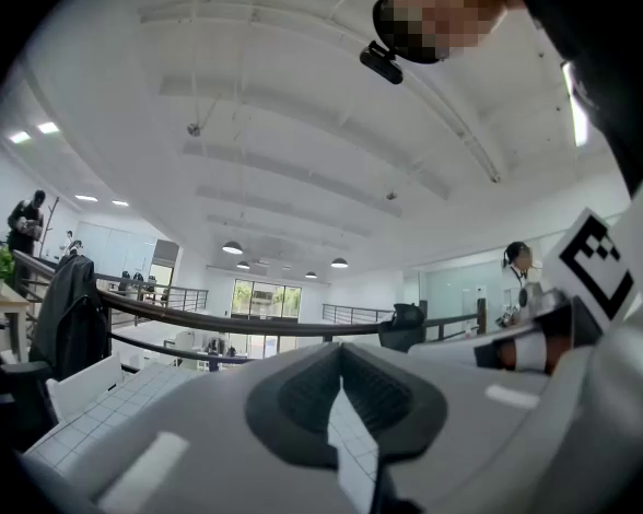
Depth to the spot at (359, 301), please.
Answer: ~516.0 cm
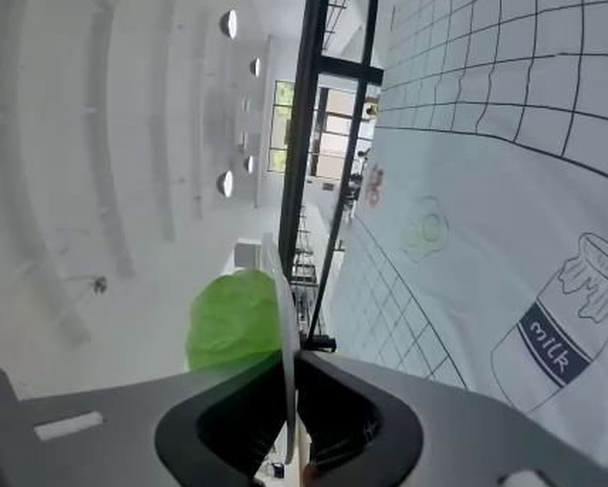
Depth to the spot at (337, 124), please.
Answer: ~555.0 cm
